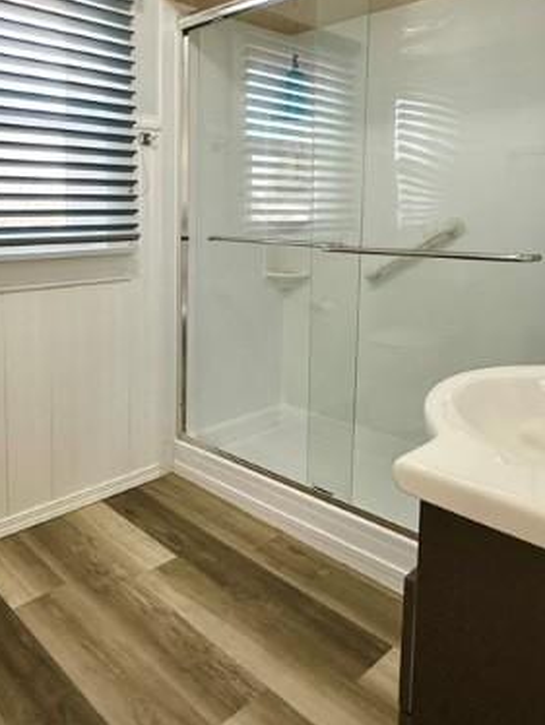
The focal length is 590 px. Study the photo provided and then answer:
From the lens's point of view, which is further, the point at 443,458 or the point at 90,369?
the point at 90,369

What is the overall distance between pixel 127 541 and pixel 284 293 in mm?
1397

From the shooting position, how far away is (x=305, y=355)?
298 cm

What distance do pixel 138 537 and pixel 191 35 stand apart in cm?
194

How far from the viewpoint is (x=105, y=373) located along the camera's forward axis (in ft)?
7.40

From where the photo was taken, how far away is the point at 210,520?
228 centimetres

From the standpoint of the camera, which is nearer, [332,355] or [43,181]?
[43,181]

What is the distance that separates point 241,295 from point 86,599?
147 centimetres

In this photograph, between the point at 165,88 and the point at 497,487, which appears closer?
the point at 497,487

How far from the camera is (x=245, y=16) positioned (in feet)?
7.07

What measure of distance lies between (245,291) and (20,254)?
3.94ft

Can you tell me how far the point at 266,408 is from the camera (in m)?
2.91

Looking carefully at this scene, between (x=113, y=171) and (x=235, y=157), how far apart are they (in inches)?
27.5

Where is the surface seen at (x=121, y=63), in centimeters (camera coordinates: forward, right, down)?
(198, -57, -113)

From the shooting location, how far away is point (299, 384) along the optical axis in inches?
117

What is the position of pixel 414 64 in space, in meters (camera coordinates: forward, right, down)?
(2.51, 0.61, -1.32)

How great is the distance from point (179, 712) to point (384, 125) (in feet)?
7.54

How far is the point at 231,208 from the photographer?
2.61 meters

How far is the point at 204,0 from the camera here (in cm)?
209

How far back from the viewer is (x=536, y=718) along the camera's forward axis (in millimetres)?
787

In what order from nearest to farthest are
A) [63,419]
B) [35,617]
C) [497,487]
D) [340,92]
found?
1. [497,487]
2. [35,617]
3. [63,419]
4. [340,92]

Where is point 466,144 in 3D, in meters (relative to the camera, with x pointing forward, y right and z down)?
(2.52, 0.80, -0.94)

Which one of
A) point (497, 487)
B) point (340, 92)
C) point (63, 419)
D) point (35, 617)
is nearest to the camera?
point (497, 487)
